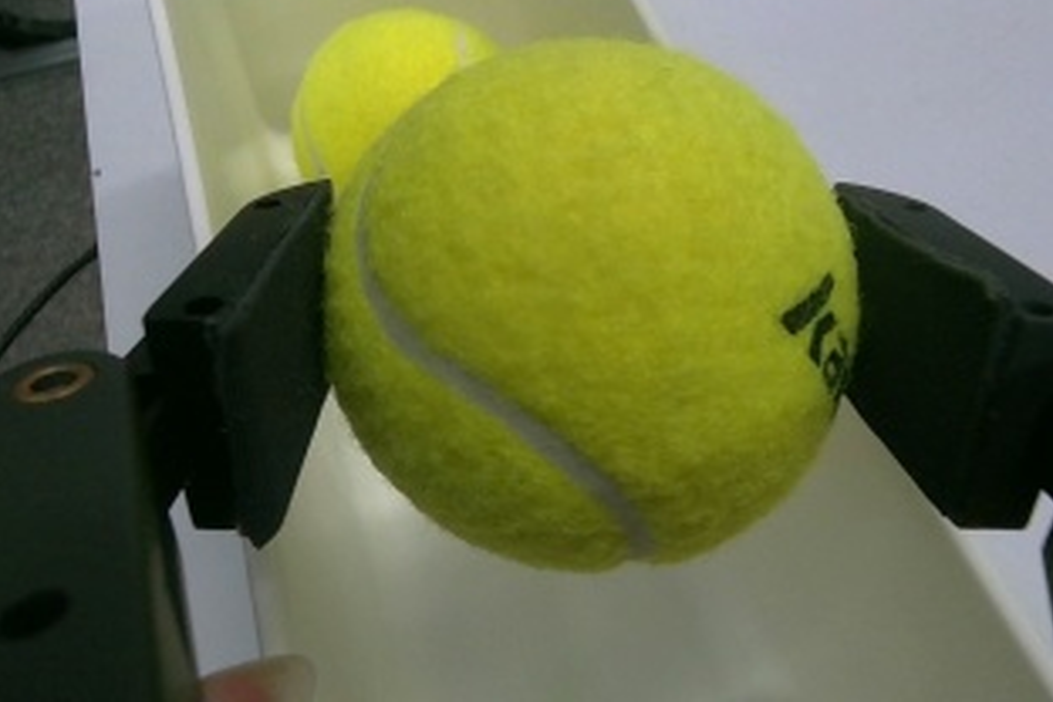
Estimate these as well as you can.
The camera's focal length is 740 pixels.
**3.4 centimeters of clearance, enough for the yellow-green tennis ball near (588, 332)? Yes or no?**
no

